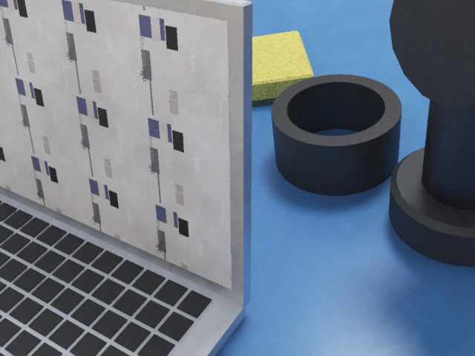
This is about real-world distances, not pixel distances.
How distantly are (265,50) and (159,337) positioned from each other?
1.100 feet

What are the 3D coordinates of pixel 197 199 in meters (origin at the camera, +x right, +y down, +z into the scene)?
(-0.023, 0.012, 0.348)

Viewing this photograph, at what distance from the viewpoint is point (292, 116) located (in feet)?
1.60

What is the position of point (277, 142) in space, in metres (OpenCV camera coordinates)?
(0.032, -0.028, 0.460)

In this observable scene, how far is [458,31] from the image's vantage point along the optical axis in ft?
0.97

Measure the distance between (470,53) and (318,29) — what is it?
0.39 meters

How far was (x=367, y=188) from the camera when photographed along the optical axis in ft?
1.48

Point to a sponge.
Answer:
[277,65]

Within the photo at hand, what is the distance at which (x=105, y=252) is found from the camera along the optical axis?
0.41m

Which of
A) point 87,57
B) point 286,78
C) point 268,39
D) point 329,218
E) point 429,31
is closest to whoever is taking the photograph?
point 429,31

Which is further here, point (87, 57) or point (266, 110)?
point (266, 110)

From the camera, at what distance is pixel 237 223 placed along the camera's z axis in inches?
13.30

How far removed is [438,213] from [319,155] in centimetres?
9.6

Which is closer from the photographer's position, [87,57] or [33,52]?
[87,57]

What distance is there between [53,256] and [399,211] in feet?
0.80

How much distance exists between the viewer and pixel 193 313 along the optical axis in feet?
1.20

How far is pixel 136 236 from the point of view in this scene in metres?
0.40

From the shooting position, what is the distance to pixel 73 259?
1.360 ft
